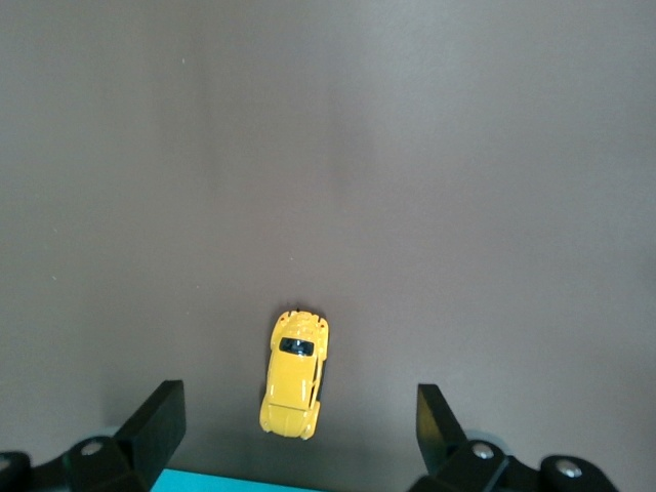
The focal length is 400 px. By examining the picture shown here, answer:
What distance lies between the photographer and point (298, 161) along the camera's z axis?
31.8cm

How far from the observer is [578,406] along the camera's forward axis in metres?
0.325

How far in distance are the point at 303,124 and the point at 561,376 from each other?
29.3 cm

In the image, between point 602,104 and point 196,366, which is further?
point 196,366

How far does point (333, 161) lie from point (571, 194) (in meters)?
0.187

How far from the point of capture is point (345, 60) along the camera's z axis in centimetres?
30.6

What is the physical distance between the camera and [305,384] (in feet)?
0.998

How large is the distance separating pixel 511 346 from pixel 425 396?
0.224 metres

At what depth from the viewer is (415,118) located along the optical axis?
30.7 cm

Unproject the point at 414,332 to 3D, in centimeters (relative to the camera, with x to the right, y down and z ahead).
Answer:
(7.0, 7.0, 32.8)

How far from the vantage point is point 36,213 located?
1.114 ft

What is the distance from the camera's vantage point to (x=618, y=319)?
0.314 metres

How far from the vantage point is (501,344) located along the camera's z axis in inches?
12.73

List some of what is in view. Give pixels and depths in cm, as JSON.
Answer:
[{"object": "car", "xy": [296, 375], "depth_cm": 30.4}]

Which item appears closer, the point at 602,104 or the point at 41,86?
the point at 602,104

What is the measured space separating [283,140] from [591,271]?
266mm

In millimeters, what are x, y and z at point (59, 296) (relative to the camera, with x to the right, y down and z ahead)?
(-239, 43, 347)
